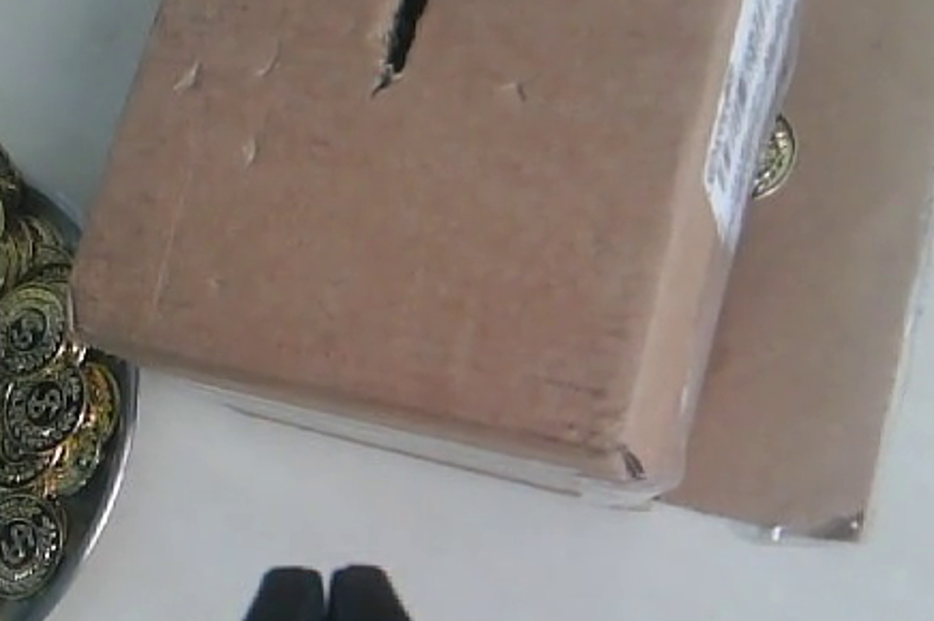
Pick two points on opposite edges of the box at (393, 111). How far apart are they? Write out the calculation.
Physical size ≈ 14.4 cm
Edge pixels: (148, 48), (743, 203)
Size in pixels = sqrt((743 - 148)^2 + (203 - 48)^2) = 615 px
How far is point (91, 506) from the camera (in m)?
0.342
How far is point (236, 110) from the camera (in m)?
0.243
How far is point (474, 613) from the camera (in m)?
0.309
